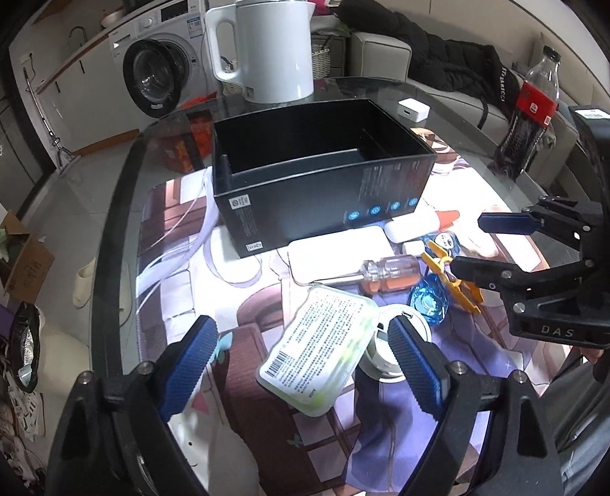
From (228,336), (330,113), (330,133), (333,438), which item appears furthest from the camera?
(330,133)

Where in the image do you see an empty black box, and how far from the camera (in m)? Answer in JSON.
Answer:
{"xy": [321, 175], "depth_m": 0.152}

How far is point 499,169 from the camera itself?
0.926 ft

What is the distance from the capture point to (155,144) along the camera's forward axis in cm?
34.9

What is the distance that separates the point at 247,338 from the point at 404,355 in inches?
4.47

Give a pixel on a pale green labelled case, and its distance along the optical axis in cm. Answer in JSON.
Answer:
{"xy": [319, 354], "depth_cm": 13.0}

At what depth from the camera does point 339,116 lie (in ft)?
0.762

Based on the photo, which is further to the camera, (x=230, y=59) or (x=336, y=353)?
(x=230, y=59)

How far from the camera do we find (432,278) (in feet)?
0.563

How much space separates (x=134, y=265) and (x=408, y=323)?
243 mm

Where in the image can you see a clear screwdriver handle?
[392,271]

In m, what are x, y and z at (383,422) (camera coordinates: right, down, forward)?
(0.053, 0.117, 0.125)

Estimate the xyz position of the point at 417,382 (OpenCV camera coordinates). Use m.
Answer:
(0.042, 0.050, 0.073)

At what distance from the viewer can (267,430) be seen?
0.125m

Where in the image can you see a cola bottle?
(529,112)

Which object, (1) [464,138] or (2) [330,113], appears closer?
(2) [330,113]

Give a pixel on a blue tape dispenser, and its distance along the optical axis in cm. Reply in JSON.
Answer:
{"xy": [429, 301], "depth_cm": 16.5}

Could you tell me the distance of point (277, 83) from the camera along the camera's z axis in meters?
0.363

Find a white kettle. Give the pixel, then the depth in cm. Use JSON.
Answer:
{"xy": [266, 46], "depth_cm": 30.1}

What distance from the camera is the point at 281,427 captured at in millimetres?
126

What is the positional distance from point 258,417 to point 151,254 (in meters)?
0.178

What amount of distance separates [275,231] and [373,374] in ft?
0.418

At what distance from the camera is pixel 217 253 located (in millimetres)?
203
